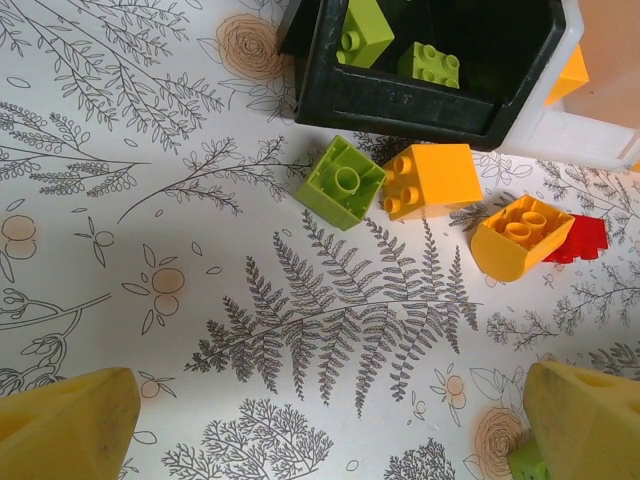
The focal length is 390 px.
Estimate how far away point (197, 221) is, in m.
0.175
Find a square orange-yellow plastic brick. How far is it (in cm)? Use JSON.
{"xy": [432, 180], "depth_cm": 19.2}
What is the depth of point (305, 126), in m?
0.207
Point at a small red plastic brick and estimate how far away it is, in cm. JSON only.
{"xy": [580, 241], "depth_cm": 22.8}
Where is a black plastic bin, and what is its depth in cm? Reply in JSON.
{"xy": [420, 100], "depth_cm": 18.9}
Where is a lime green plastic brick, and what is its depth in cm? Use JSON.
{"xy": [340, 182], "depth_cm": 19.3}
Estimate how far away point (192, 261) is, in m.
0.170
